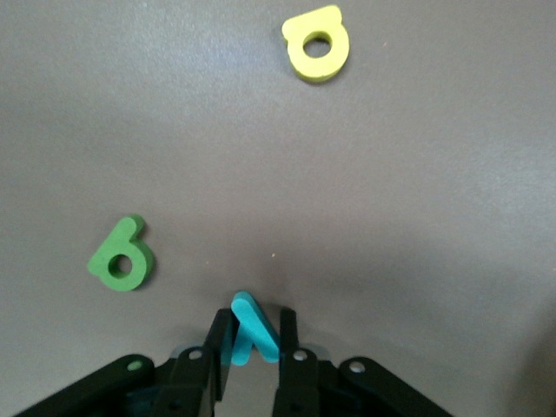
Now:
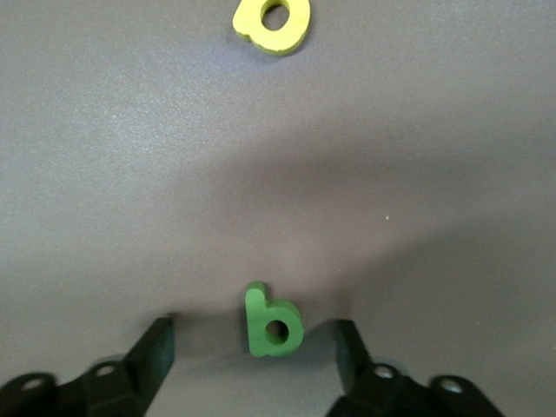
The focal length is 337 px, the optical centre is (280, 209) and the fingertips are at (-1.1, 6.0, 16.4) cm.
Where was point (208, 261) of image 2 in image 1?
[118, 171]
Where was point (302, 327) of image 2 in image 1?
[142, 278]
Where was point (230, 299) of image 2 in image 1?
[109, 213]
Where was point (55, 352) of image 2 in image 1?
out of view
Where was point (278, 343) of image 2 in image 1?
[113, 275]
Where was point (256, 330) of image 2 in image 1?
[107, 251]
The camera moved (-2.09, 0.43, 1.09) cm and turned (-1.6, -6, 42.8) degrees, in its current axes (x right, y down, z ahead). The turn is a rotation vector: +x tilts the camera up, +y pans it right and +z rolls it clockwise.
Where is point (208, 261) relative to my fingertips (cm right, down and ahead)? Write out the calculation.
Match in image 1: (118, 171)
Lens distortion: small
Corrected for the turn = (118, 171) rotated by (1.6, 6, -42.8) degrees = (170, 267)
Parallax in x = 170 - 208 = -38 px
Pixels from centre = 170 - 280 = -110 px
Depth = (focal length * move right - pixels from centre * move ahead) / parallax = (337 * (-2.09) - (-110) * 1.09) / (-38) = (-704.33 - (-119.9)) / (-38) = -584.43 / (-38) = 15.4 cm
Right of the camera = (x - centre x) * depth / focal length = (208 - 280) * 15.4 / 337 = -3.3 cm
Down from the camera = (y - centre y) * depth / focal length = (261 - 209) * 15.4 / 337 = 2.4 cm
Offset = (right, down, depth) - fingertips = (-3.3, 2.4, 15.4) - (-1.1, 6.0, 16.4) = (-2.2, -3.6, -1.0) cm
Between the fingers? no
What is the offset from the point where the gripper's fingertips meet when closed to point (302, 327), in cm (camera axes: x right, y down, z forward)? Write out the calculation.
Match in image 1: (142, 278)
Lens distortion: small
Corrected for the turn = (142, 278) rotated by (1.6, 6, -42.8) degrees = (256, 328)
Parallax in x = 256 - 302 = -46 px
Pixels from centre = 256 - 280 = -24 px
Depth = (focal length * move right - pixels from centre * move ahead) / parallax = (337 * (-2.09) - (-24) * 1.09) / (-46) = (-704.33 - (-26.16)) / (-46) = -678.17 / (-46) = 14.7 cm
Right of the camera = (x - centre x) * depth / focal length = (302 - 280) * 14.7 / 337 = 1.0 cm
Down from the camera = (y - centre y) * depth / focal length = (327 - 209) * 14.7 / 337 = 5.1 cm
Offset = (right, down, depth) - fingertips = (1.0, 5.1, 14.7) - (-1.1, 6.0, 16.4) = (2.1, -0.9, -1.7) cm
Between the fingers? maybe
